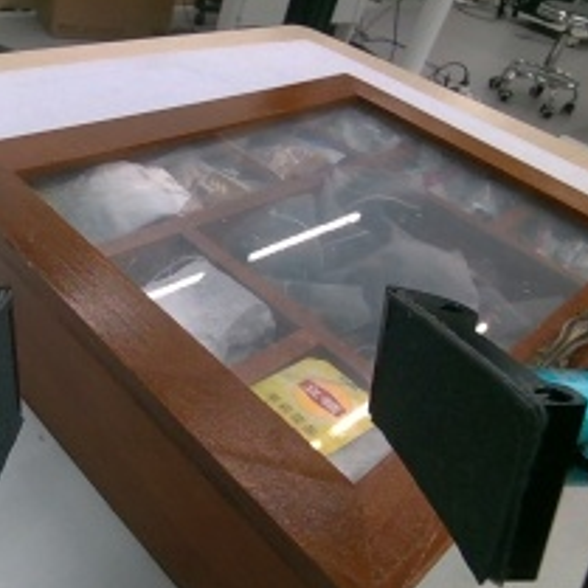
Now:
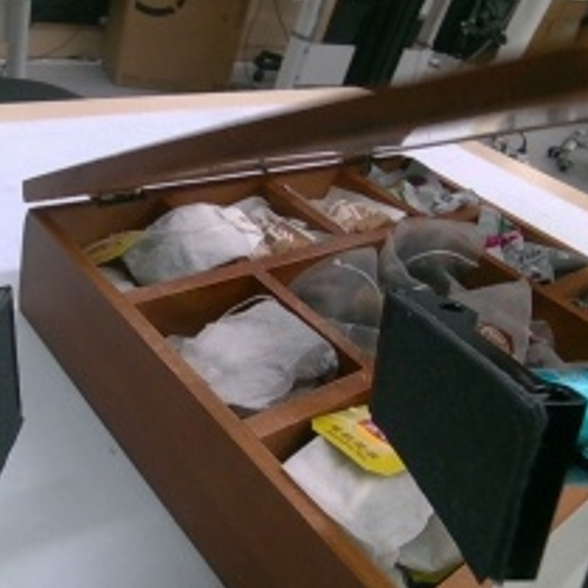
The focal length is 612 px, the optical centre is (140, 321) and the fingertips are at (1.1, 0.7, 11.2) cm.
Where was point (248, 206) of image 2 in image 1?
[177, 160]
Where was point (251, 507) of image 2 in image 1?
[186, 492]
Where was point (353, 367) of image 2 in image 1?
[291, 327]
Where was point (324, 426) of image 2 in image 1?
[263, 394]
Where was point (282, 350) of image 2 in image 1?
[213, 314]
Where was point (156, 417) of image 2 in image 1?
[82, 399]
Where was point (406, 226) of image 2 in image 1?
[344, 169]
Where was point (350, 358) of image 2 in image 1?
[288, 318]
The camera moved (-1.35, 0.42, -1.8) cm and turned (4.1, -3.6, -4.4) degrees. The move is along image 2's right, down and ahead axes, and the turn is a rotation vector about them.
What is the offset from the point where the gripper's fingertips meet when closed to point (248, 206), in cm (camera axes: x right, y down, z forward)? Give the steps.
Match in image 1: (177, 160)
Lens distortion: small
Without the rotation = (177, 160) rotated by (-4.1, 3.6, 4.4) degrees = (225, 210)
Parallax in x = 225 − 248 = -23 px
Pixels from centre = 225 − 140 = 85 px
Depth = (focal length × move right − pixels from centre × move ahead) ÷ parallax = (612 × (-1.35) − 85 × (-1.8)) ÷ (-23) = (-826.2 − (-153)) ÷ (-23) = -673.2 ÷ (-23) = 29.3 cm
Right of the camera = (x − centre x) × depth ÷ focal length = (248 − 140) × 29.3 ÷ 612 = 5.2 cm
Down from the camera = (y − centre y) × depth ÷ focal length = (206 − 321) × 29.3 ÷ 612 = -5.5 cm
From the fingertips = (right, down, depth) − fingertips = (5.2, -5.5, 29.3) − (1.1, 0.7, 11.2) = (4.1, -6.2, 18.1) cm
Between the fingers? no
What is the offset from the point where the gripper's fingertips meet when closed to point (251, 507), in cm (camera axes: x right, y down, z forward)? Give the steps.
Match in image 1: (186, 492)
Lens distortion: small
Without the rotation = (186, 492) rotated by (-4.1, 3.6, 4.4) degrees = (211, 546)
Parallax in x = 211 − 251 = -40 px
Pixels from centre = 211 − 140 = 71 px
Depth = (focal length × move right − pixels from centre × move ahead) ÷ parallax = (612 × (-1.35) − 71 × (-1.8)) ÷ (-40) = (-826.2 − (-127.8)) ÷ (-40) = -698.4 ÷ (-40) = 17.5 cm
Right of the camera = (x − centre x) × depth ÷ focal length = (251 − 140) × 17.5 ÷ 612 = 3.2 cm
Down from the camera = (y − centre y) × depth ÷ focal length = (507 − 321) × 17.5 ÷ 612 = 5.3 cm
From the fingertips = (right, down, depth) − fingertips = (3.2, 5.3, 17.5) − (1.1, 0.7, 11.2) = (2.1, 4.6, 6.3) cm
Between the fingers? no
